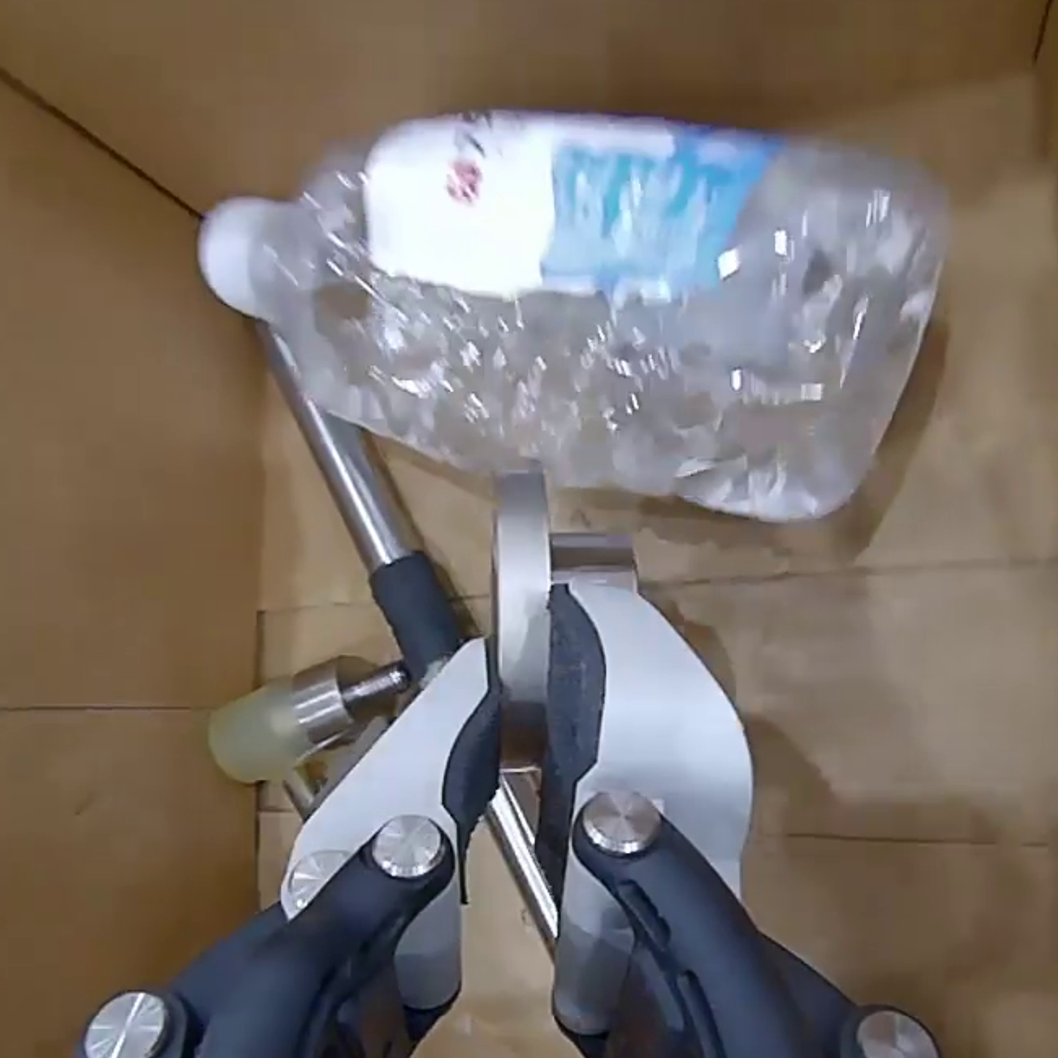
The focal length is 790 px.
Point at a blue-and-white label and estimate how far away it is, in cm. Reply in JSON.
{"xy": [559, 207], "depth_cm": 15.0}
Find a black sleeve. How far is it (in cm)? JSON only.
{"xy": [416, 610], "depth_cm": 20.4}
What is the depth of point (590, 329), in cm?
15.8
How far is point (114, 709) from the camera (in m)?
0.194
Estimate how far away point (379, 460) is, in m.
0.228
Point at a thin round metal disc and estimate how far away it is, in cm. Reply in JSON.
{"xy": [515, 561], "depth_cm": 12.1}
